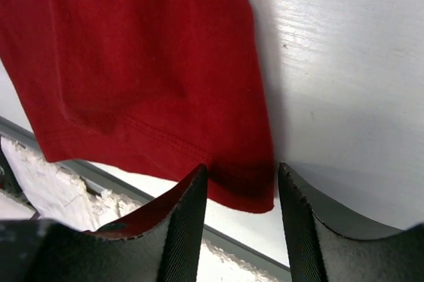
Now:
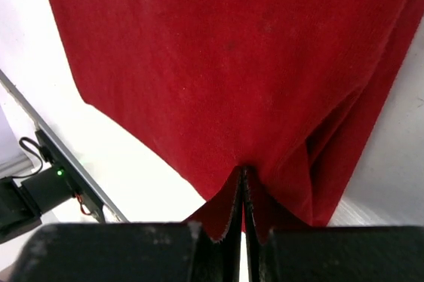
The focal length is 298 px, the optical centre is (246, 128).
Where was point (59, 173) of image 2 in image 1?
out of view
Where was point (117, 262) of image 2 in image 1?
on the gripper
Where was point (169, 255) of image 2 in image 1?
on the gripper
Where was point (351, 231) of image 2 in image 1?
on the gripper
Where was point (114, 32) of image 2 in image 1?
out of view
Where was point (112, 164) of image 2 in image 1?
out of view
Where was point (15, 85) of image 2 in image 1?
out of view
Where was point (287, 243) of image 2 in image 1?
on the gripper
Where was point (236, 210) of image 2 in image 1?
on the gripper
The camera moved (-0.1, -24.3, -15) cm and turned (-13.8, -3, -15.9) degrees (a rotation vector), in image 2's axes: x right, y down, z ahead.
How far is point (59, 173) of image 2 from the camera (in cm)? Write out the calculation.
Same point in image 1: out of view, so can't triangulate
Estimated depth ≈ 47.7 cm
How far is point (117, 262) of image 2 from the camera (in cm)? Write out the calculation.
Same point in image 1: it moves with the camera, so can't triangulate
Estimated depth ≈ 3.1 cm
